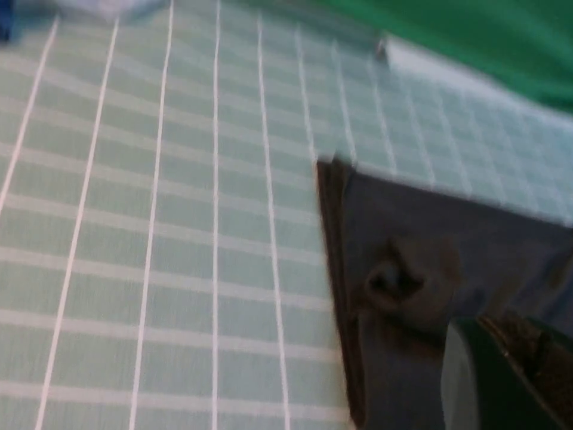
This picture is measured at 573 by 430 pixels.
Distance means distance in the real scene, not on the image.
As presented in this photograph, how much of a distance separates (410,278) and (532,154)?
37.5cm

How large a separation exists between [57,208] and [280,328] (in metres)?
0.19

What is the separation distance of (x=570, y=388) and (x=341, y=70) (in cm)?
63.0

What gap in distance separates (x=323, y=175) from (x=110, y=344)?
269 millimetres

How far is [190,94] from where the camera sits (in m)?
0.54

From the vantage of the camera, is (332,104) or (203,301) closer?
(203,301)

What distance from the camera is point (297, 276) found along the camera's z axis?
1.446ft

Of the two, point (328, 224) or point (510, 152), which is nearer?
point (328, 224)

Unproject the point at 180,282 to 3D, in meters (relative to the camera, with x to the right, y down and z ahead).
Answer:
(-0.078, 0.049, 0.396)

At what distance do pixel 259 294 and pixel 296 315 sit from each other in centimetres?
3.2

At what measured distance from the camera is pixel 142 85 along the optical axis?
52.3cm

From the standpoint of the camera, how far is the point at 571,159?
768mm

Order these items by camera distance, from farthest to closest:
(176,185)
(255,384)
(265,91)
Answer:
(265,91) > (176,185) > (255,384)

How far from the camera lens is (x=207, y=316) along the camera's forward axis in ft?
1.27

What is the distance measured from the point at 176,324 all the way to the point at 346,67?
44.4cm

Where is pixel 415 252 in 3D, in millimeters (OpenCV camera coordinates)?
(118, 35, 495)

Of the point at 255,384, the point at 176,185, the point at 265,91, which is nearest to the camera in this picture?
the point at 255,384

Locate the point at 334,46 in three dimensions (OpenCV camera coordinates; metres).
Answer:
(0.063, -0.223, 0.716)

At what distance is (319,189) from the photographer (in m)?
0.52

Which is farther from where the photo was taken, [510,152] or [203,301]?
[510,152]

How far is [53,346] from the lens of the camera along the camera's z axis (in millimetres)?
333

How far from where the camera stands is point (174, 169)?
1.532 ft

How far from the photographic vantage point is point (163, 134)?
0.49 metres
